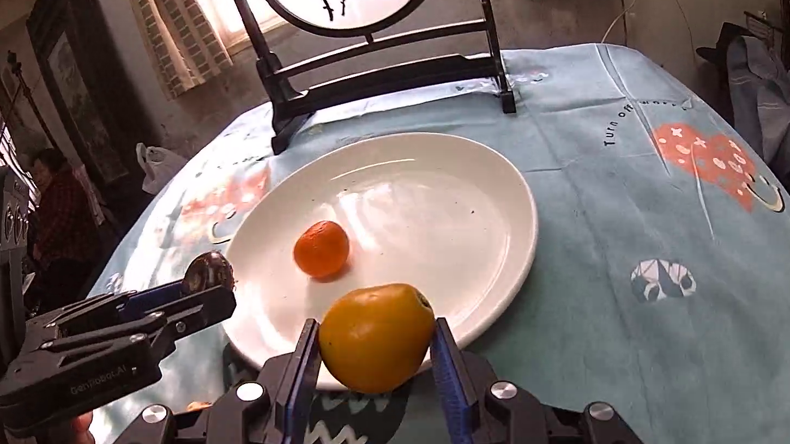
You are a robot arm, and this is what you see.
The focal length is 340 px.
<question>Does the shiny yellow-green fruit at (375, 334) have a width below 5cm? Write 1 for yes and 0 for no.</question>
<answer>1</answer>
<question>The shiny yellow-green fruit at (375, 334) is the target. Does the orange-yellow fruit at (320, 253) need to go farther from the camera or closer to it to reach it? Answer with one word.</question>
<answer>closer</answer>
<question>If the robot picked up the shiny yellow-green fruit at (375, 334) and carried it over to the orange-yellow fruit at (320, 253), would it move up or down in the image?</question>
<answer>up</answer>
